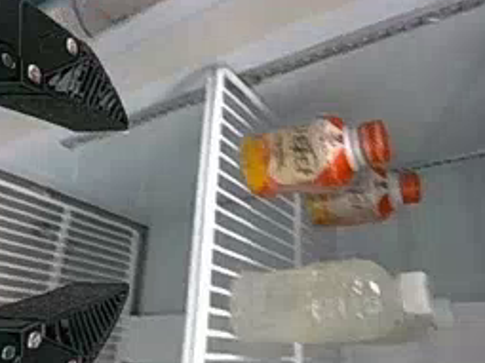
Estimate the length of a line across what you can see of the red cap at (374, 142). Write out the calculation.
True size ~ 3.7 cm
Endpoints: (370, 123), (379, 166)
Apparent size = sqrt((379 - 370)**2 + (166 - 123)**2) = 44 px
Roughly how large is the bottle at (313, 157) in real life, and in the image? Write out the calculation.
True size ~ 13.3 cm
Endpoints: (244, 175), (389, 138)
Apparent size = sqrt((389 - 244)**2 + (175 - 138)**2) = 150 px
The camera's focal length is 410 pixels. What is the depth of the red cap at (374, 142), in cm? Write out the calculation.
Depth = focal length * true size / apparent size = 410 * 3.7 / 44 = 34.5 cm
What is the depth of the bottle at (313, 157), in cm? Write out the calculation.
Depth = focal length * true size / apparent size = 410 * 13.3 / 150 = 36.4 cm
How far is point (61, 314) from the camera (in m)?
0.143
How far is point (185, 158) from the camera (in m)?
0.590
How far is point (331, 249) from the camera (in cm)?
58.4
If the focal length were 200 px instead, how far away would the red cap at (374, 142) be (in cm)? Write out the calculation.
Depth = focal length * true size / apparent size = 200 * 3.7 / 44 = 16.8 cm
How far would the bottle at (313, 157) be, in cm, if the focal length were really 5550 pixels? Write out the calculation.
Depth = focal length * true size / apparent size = 5550 * 13.3 / 150 = 492.1 cm
